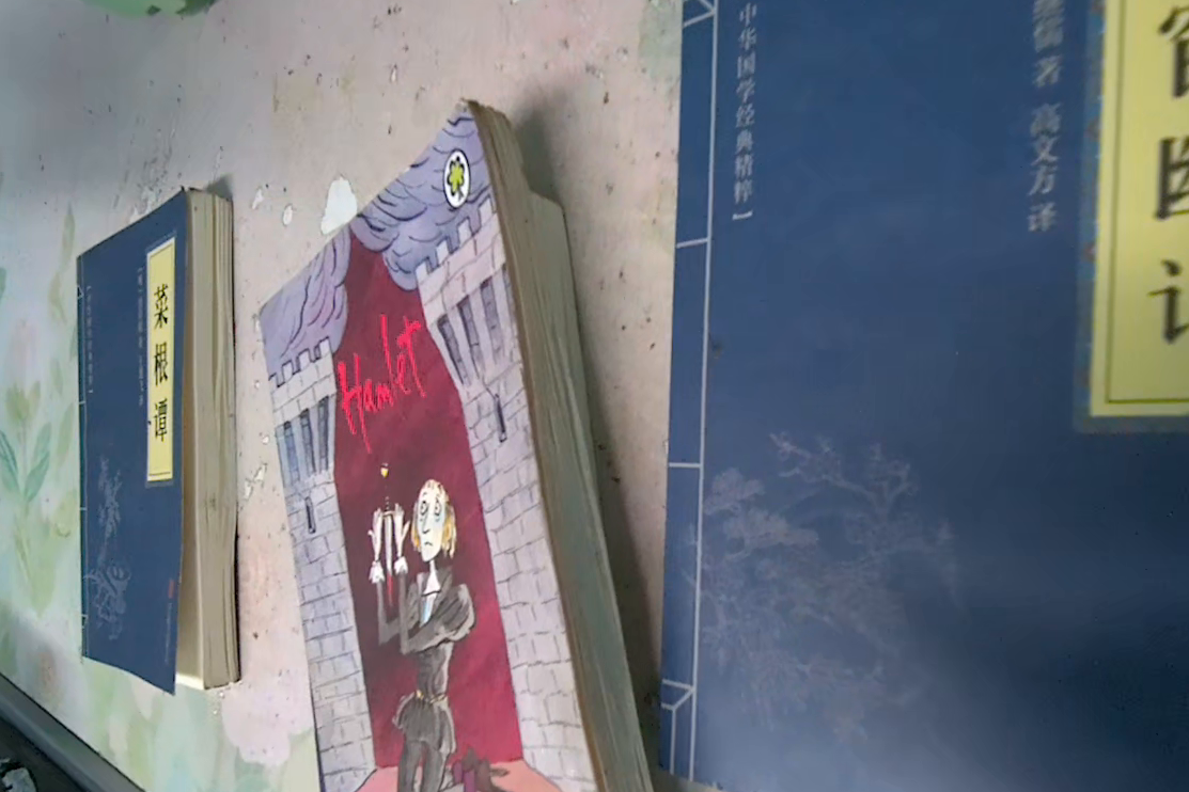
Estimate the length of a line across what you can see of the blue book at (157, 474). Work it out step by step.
True size ≈ 18.4 cm
Opposite edges: (153, 211), (161, 687)
Apparent size = √((161 − 153)² + (687 − 211)²) = 476 px
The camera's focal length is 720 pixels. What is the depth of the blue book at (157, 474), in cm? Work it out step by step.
Distance = focal length × true size / apparent size = 720 × 18.4 / 476 = 27.8 cm
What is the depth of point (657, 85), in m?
0.18
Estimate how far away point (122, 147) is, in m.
0.35
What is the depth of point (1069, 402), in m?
0.12
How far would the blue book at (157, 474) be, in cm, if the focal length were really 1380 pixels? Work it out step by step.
Distance = focal length × true size / apparent size = 1380 × 18.4 / 476 = 53.3 cm
